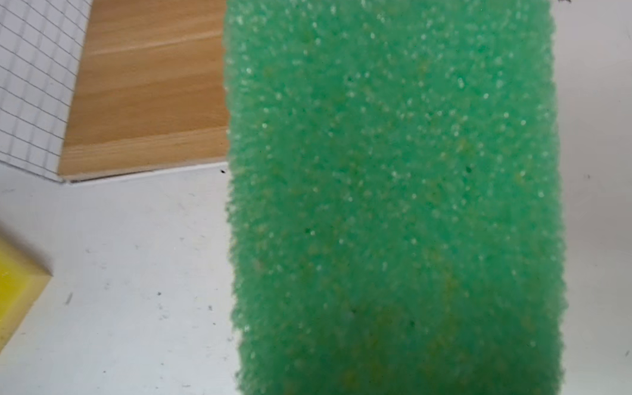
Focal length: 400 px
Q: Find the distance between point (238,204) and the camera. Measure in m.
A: 0.085 meters
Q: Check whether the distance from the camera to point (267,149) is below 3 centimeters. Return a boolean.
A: false
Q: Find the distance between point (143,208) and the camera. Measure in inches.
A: 13.2 inches
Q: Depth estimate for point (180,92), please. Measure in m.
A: 0.336 meters
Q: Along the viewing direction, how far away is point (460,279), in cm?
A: 7.3 centimeters
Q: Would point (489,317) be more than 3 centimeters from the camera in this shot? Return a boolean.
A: true
